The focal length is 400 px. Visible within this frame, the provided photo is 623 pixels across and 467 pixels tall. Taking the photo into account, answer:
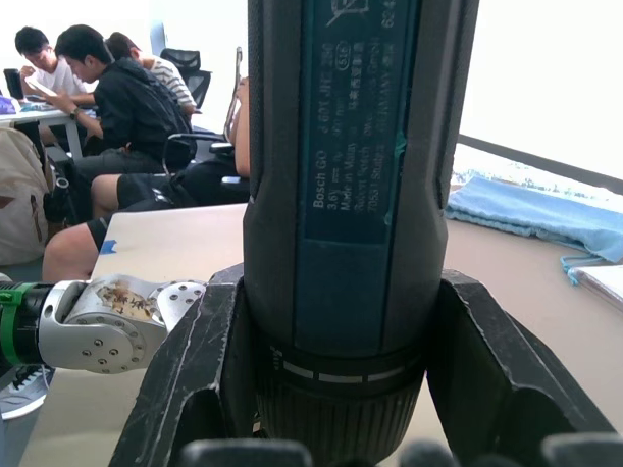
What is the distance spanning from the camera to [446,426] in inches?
2.98

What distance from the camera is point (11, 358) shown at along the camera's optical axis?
0.837 feet

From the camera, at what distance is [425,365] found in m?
0.08

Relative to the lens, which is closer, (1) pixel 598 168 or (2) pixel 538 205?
(2) pixel 538 205

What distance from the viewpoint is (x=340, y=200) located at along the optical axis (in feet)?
0.20

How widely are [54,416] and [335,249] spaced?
0.33 meters

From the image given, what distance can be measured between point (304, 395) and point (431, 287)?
0.102 feet

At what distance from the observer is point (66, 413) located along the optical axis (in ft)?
0.97

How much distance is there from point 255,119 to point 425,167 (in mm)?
28

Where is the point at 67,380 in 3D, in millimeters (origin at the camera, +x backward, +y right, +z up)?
(-317, -193, -117)

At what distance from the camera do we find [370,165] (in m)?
0.06

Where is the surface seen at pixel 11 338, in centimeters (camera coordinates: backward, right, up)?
(-25.1, -18.9, -6.6)

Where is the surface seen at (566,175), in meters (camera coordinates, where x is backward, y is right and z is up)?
(-0.870, 0.552, 0.125)

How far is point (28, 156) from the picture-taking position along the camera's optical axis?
1172 mm

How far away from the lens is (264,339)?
0.248 ft

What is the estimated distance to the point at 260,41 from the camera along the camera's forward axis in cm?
6.0

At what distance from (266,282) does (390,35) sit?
43 millimetres

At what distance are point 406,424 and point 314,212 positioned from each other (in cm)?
5.5

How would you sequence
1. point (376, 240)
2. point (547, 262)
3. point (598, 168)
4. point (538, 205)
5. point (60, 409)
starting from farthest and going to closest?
point (598, 168) > point (538, 205) > point (547, 262) > point (60, 409) > point (376, 240)

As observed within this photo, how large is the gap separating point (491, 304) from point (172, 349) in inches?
2.11

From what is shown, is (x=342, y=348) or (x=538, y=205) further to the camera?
(x=538, y=205)

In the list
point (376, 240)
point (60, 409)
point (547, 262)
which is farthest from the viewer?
point (547, 262)
